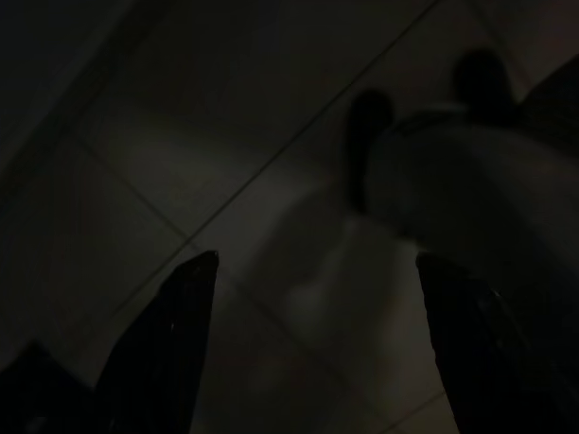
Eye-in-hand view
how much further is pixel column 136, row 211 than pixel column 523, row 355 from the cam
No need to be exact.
55 cm

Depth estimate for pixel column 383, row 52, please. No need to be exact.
53 cm

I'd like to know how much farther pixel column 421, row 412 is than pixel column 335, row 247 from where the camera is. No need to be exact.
13 cm

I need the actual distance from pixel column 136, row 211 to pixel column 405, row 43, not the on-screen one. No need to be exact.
48 cm

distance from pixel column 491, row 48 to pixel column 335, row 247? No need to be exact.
35 cm

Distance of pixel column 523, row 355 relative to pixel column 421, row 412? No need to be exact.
79 cm

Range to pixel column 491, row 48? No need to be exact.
51 cm

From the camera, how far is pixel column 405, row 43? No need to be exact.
52 cm

